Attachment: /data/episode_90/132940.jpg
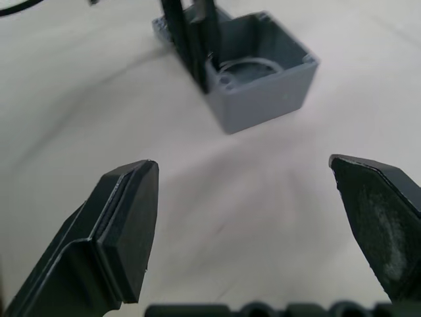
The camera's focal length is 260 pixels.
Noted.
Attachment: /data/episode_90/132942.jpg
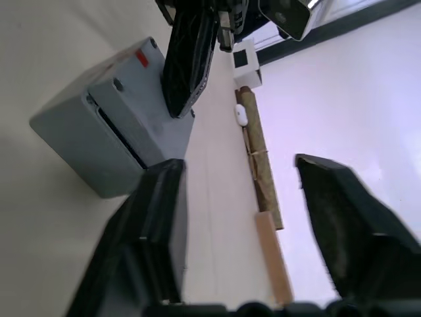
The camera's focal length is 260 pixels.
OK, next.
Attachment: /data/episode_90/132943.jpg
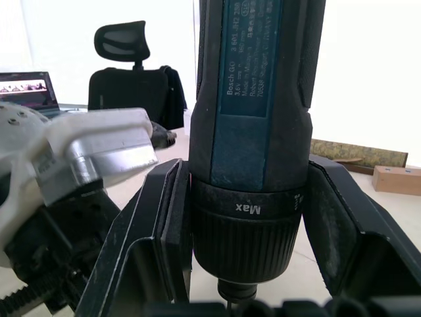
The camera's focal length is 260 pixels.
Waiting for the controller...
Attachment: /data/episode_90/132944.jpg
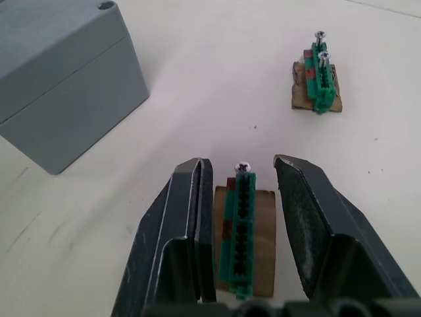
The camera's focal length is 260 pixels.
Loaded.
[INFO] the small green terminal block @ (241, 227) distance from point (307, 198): 3.2 centimetres
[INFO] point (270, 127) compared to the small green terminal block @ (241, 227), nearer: the small green terminal block @ (241, 227)
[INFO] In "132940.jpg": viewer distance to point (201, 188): 16.5 centimetres
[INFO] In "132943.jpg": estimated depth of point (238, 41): 6.5 centimetres
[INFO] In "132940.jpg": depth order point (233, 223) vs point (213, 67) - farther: point (213, 67)
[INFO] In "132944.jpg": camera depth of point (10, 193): 12.1 centimetres
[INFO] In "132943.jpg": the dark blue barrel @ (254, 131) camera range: 6.9 centimetres
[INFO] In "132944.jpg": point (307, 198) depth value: 7.0 centimetres
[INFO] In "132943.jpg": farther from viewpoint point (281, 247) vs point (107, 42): point (107, 42)
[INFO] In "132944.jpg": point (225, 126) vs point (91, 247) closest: point (91, 247)
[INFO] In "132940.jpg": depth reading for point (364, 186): 7.8 centimetres
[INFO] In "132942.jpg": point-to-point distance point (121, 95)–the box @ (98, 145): 3.0 centimetres
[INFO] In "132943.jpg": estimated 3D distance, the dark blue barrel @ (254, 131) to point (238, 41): 2.3 centimetres
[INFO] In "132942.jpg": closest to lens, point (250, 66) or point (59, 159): point (59, 159)
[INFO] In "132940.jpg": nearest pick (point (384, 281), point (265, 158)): point (384, 281)
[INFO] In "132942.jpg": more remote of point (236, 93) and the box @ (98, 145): point (236, 93)
